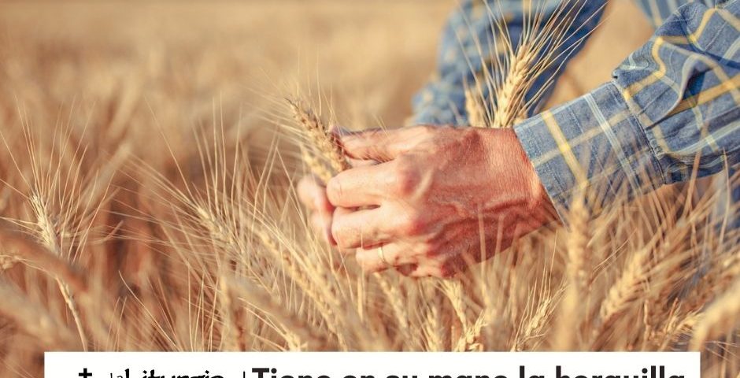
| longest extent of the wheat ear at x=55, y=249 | 3.9 inches |
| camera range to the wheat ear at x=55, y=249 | 18.5 inches |
